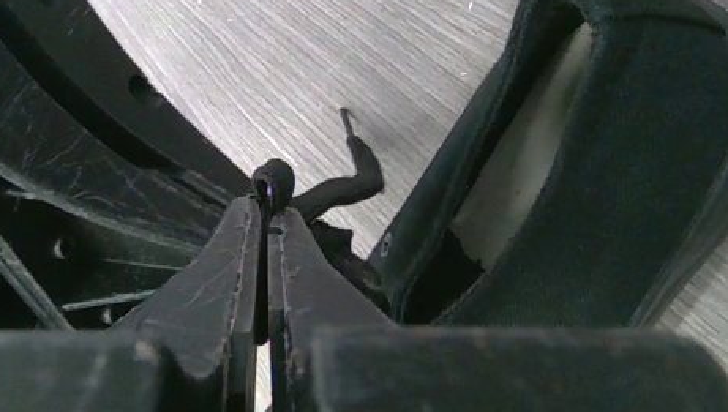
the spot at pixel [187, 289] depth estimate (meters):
0.09
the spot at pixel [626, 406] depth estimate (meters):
0.04
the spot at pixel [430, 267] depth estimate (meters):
0.18
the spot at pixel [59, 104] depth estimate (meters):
0.15
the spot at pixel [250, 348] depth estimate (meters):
0.08
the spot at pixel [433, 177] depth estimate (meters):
0.19
